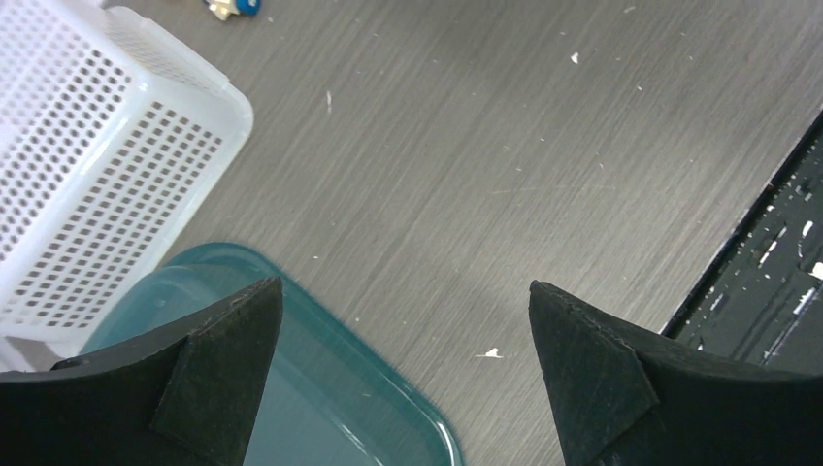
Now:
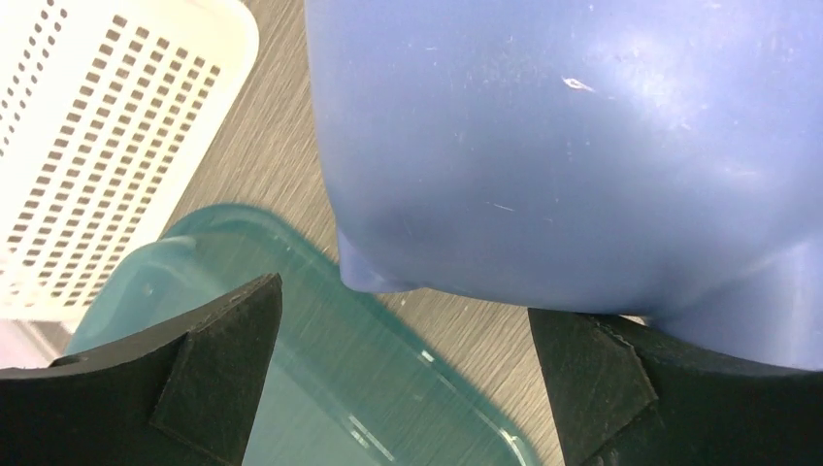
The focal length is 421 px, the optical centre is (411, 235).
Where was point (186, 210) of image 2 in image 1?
[181, 248]
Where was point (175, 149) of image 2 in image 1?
[178, 198]
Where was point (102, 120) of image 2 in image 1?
[128, 175]
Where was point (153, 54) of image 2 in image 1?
[176, 128]
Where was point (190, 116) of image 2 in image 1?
[194, 173]
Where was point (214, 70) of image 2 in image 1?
[218, 141]
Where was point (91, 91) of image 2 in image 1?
[126, 153]
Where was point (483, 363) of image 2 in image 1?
[417, 364]
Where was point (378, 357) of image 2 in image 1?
[337, 364]
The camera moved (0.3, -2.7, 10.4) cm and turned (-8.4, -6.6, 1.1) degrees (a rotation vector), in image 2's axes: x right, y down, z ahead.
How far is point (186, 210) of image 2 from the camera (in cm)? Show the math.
Match in image 1: (181, 248)
Lens distortion: small
Corrected for the turn = (181, 248) rotated by (8.4, 6.6, -1.1) degrees = (239, 191)
Shift in x = 239 - 186 = 53 px
Pixels from centre = 239 - 411 = -172 px
Depth = (focal length * move right - pixels from centre * move ahead) / shift = (421 * 0.3 - (-172) * 10.4) / 53 = (126.3 - (-1788.8)) / 53 = 1915.1 / 53 = 36.1 cm
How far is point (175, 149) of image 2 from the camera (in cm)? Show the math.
Match in image 1: (178, 198)
Lens distortion: small
Corrected for the turn = (178, 198) rotated by (8.4, 6.6, -1.1) degrees = (232, 142)
Shift in x = 232 - 175 = 57 px
Pixels from centre = 232 - 411 = -179 px
Depth = (focal length * move right - pixels from centre * move ahead) / shift = (421 * 0.3 - (-179) * 10.4) / 57 = (126.3 - (-1861.6)) / 57 = 1987.9 / 57 = 34.9 cm
